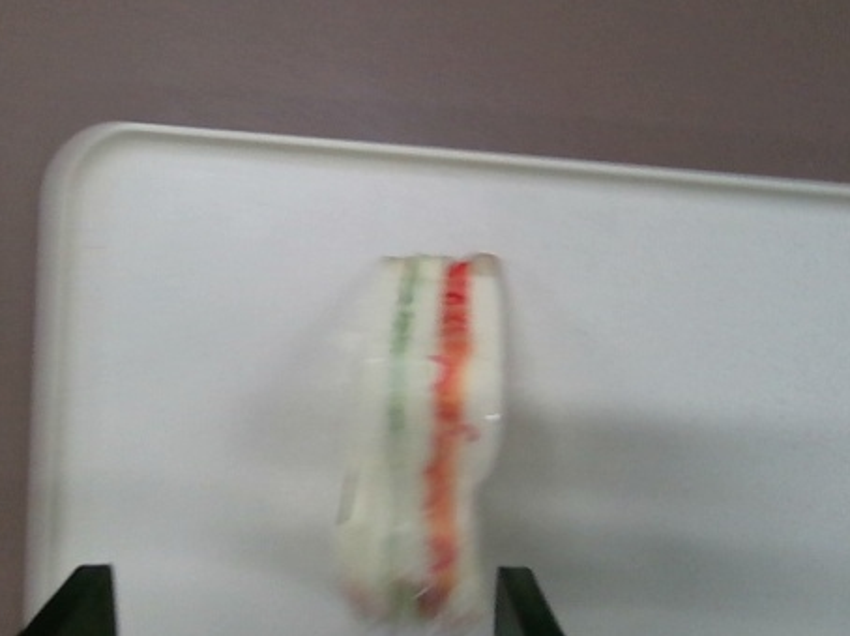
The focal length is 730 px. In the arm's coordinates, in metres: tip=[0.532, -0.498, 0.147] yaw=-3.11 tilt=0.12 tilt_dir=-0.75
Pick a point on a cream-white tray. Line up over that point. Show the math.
Cream-white tray: at (175, 361)
Spot straight below the gripper: (354, 470)
Offset right in the image ≈ -0.081 m
Offset up in the image ≈ 0.036 m
Image right, in the arm's axes = (cos(yaw), sin(yaw)) = (cos(-3.11), sin(-3.11)) = (-1.000, -0.032)
Image up, in the arm's axes = (-sin(yaw), cos(yaw)) = (0.032, -1.000)
Move = offset right · image right + offset up · image up = -0.081 · (-1.000, -0.032) + 0.036 · (0.032, -1.000) = (0.082, -0.033) m
New position = tip + move = (0.532, -0.498) + (0.082, -0.033) = (0.614, -0.531) m
Length of the move = √(0.082² + (-0.033)²) = 0.088 m
Lined up before the move (within 0.02 m)? 0.088 ≥ 0.02, so no
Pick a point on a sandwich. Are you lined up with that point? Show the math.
Sandwich: at (425, 434)
Spot straight below the gripper: (354, 470)
Offset right in the image ≈ 0.026 m
Offset up in the image ≈ 0.014 m
Image right, in the arm's axes = (cos(yaw), sin(yaw)) = (cos(-3.11), sin(-3.11)) = (-1.000, -0.032)
Image up, in the arm's axes = (-sin(yaw), cos(yaw)) = (0.032, -1.000)
Move = offset right · image right + offset up · image up = 0.026 · (-1.000, -0.032) + 0.014 · (0.032, -1.000) = (-0.026, -0.015) m
New position = tip + move = (0.532, -0.498) + (-0.026, -0.015) = (0.506, -0.513) m
Length of the move = √((-0.026)² + (-0.015)²) = 0.030 m
Lined up (within 0.02 m)? 0.030 ≥ 0.02, so no
